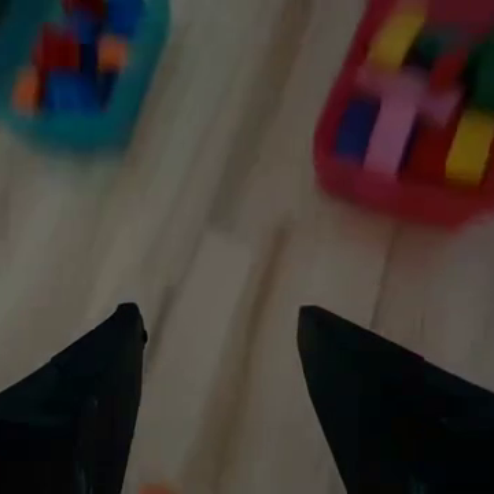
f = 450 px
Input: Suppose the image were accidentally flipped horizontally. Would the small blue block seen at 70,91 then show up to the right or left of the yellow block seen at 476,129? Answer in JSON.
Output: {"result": "right"}
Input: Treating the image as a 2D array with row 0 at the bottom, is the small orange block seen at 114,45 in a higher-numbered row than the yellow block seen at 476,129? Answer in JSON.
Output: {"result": "yes"}
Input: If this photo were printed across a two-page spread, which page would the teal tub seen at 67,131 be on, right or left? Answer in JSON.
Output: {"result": "left"}
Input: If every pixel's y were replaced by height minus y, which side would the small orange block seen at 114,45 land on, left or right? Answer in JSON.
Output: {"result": "left"}
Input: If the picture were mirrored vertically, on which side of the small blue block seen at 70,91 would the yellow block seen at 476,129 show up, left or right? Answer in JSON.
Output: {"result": "right"}
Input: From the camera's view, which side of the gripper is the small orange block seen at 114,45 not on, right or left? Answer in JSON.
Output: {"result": "right"}
